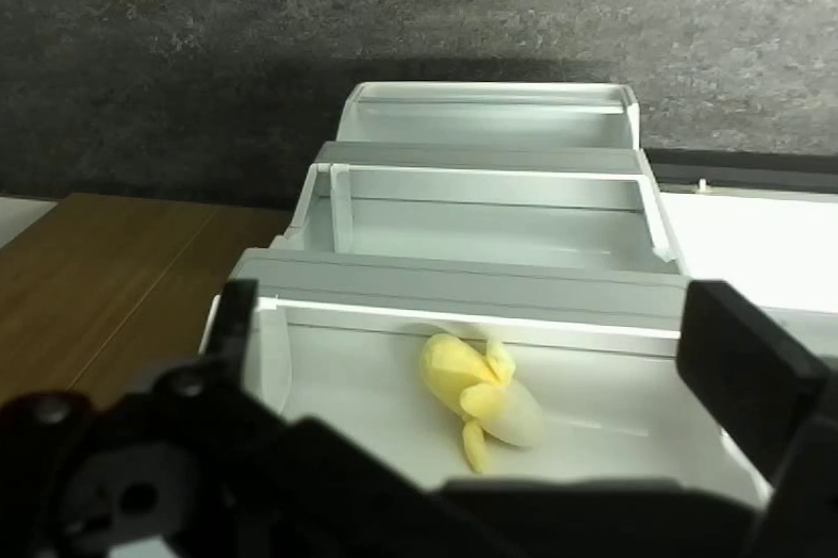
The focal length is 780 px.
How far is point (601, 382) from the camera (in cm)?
70.2
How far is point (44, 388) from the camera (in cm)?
114.5
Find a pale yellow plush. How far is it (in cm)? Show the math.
Pixel: (465, 378)
Edges: (449, 335), (508, 442)
Apparent size = sqrt((508 - 449)**2 + (442 - 335)**2) = 122 px
Real size ~ 10.8 cm
Depth = focal length * real size / apparent size = 780 * 10.8 / 122 = 69.0 cm
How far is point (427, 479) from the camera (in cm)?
68.2
